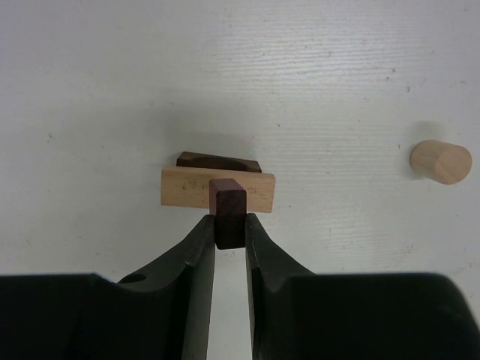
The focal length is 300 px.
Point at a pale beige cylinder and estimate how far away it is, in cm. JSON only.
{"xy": [442, 161], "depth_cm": 21.1}
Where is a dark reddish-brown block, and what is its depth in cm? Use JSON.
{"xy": [227, 194], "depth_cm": 14.0}
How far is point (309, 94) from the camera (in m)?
0.223
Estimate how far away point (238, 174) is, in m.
0.197
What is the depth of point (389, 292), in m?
0.032
